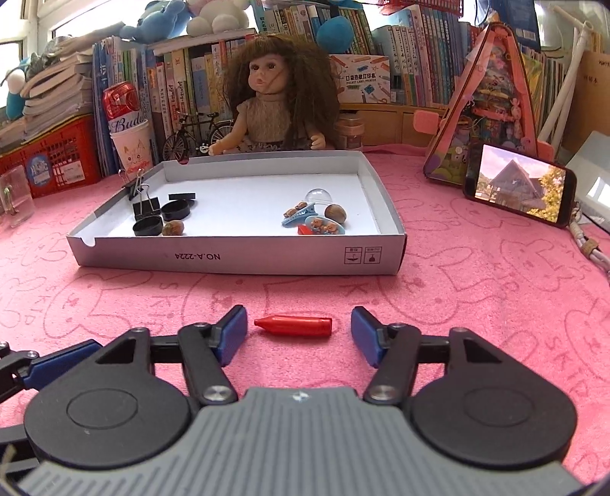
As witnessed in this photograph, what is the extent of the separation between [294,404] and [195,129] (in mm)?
562

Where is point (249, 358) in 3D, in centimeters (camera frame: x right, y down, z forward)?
(-3.0, 6.6, 15.1)

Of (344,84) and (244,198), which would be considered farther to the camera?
(344,84)

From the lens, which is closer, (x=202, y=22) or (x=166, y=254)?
(x=166, y=254)

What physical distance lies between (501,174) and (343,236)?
268 millimetres

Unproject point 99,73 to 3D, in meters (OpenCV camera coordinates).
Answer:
(-0.407, -0.342, 0.384)

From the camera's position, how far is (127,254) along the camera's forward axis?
207mm

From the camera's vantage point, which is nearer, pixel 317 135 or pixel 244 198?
pixel 244 198

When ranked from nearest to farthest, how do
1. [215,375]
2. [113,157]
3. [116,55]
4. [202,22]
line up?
[215,375], [116,55], [202,22], [113,157]

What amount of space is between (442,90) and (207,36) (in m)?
0.50

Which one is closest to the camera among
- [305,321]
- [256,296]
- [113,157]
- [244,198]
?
[305,321]

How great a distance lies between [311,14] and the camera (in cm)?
43.7

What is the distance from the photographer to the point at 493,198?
0.31 meters

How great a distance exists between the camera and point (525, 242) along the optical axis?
23.6 centimetres

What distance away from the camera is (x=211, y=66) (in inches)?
18.27

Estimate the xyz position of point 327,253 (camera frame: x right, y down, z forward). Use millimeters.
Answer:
(18, 7, 198)

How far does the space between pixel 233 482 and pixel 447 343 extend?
76mm

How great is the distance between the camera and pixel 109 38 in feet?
1.15

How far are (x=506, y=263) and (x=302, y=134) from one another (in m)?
0.34

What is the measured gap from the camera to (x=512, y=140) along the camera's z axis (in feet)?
0.97

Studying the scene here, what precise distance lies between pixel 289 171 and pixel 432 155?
204mm

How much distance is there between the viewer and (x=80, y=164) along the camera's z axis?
45.4cm

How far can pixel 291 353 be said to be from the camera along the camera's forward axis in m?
0.15
